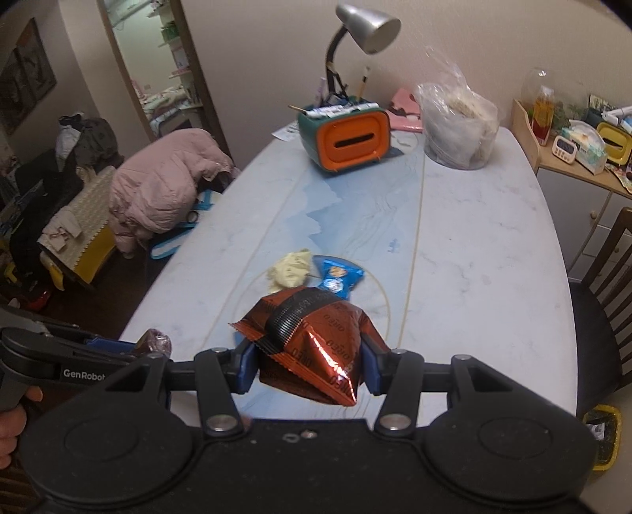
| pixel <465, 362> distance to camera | 3.3 inches |
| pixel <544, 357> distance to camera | 12.8 inches |
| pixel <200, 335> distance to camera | 18.2 inches |
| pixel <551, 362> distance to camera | 12.5 inches |
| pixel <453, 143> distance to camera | 23.6 inches |
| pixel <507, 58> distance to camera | 24.2 inches |
